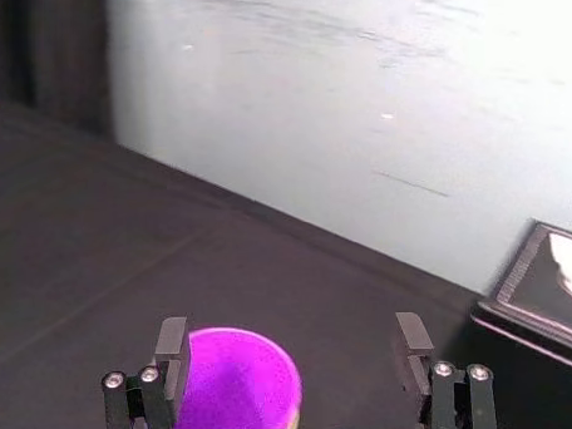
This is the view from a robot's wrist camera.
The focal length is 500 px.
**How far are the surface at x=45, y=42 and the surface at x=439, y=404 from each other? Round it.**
approximately 37in

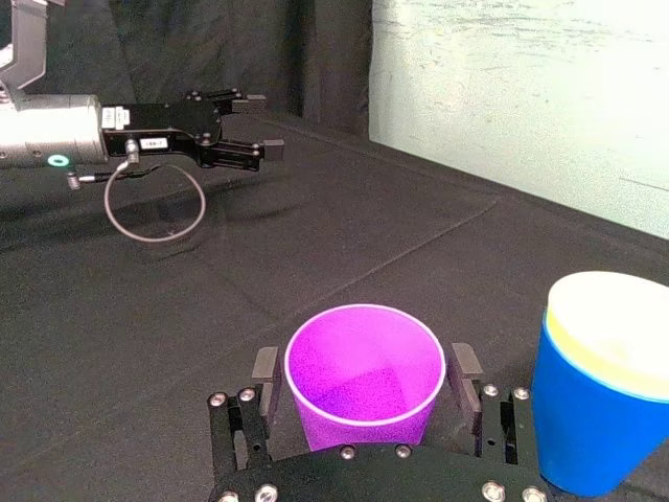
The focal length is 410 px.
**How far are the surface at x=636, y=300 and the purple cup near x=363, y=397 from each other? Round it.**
approximately 5in

